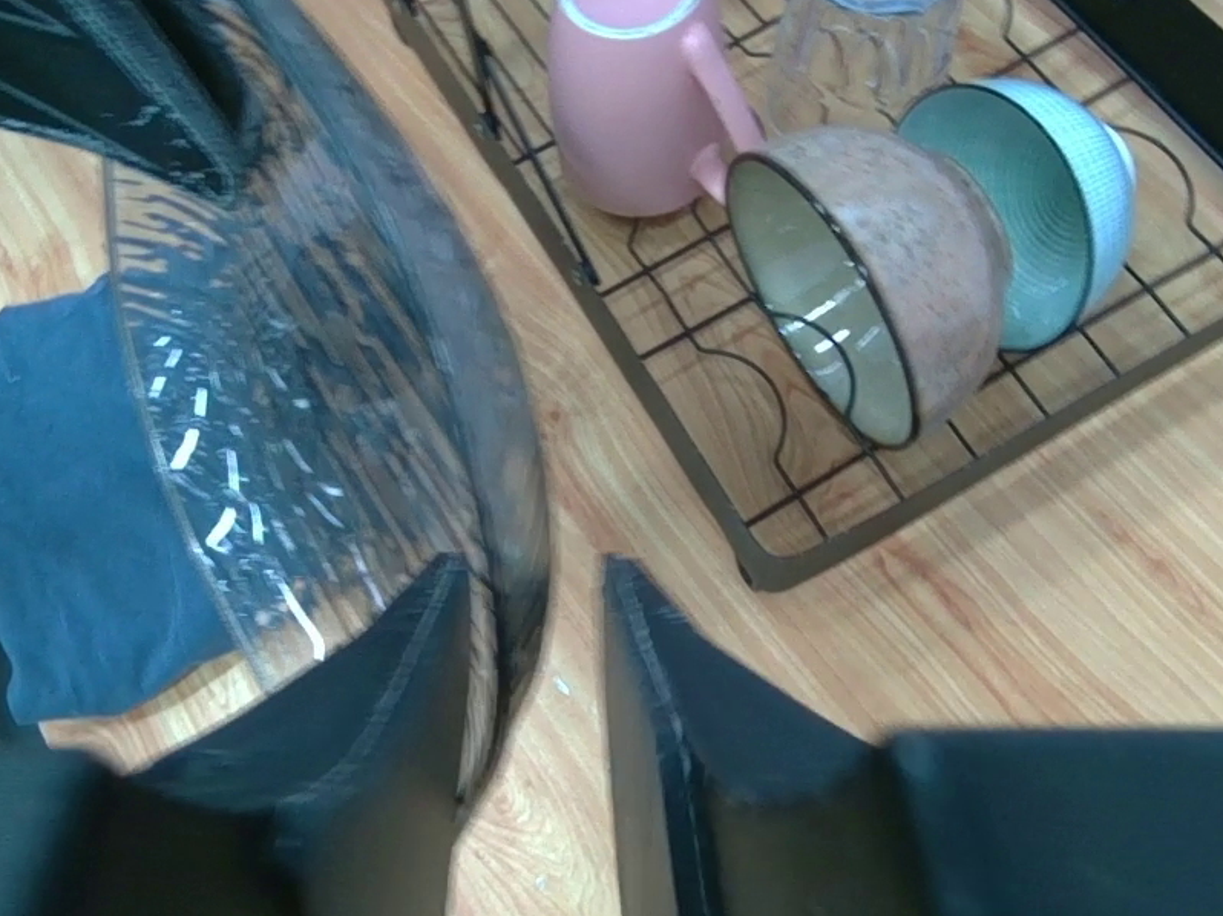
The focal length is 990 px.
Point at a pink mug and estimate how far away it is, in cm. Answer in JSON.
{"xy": [629, 65], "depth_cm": 38.3}
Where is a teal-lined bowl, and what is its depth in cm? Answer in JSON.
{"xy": [1045, 183], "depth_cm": 35.5}
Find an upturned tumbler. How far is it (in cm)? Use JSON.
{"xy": [874, 9], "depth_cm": 38.5}
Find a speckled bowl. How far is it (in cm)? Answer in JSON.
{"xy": [874, 271], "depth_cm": 32.1}
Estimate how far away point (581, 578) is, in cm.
44.0
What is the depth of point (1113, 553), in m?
0.408
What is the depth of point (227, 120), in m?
0.176
